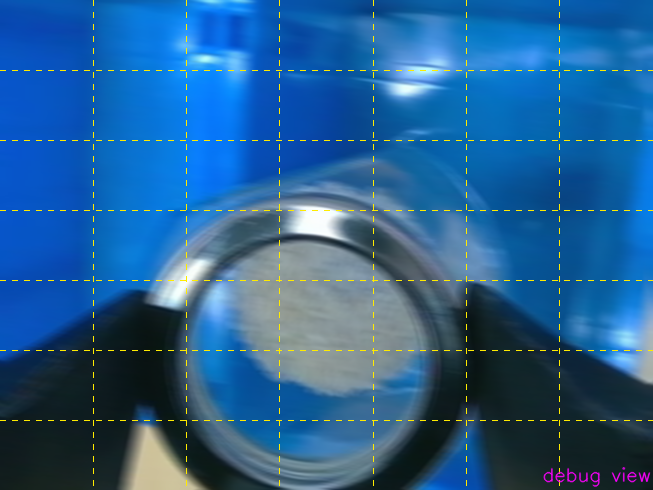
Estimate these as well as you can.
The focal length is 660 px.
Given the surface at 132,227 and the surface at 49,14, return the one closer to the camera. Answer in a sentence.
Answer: Comparing the surface at 132,227 and the surface at 49,14, the smaller distance from the camera belongs to the surface at 49,14.
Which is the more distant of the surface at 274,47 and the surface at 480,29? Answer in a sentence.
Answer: For the surface at 274,47 versus the surface at 480,29, the deeper object is the surface at 480,29.
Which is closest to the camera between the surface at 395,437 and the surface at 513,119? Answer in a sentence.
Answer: Between the surface at 395,437 and the surface at 513,119, the one that comes first in depth is the surface at 395,437.
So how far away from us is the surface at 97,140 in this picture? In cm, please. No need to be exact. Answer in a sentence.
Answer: Judging by eye, the surface at 97,140 is 38 cm from the camera.
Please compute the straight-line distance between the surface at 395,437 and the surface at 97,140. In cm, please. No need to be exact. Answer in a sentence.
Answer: The straight-line distance between the surface at 395,437 and the surface at 97,140 is 30 cm.
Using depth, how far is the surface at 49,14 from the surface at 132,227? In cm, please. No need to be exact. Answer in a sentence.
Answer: As the crow flies, the surface at 49,14 to the surface at 132,227 is 12 cm.
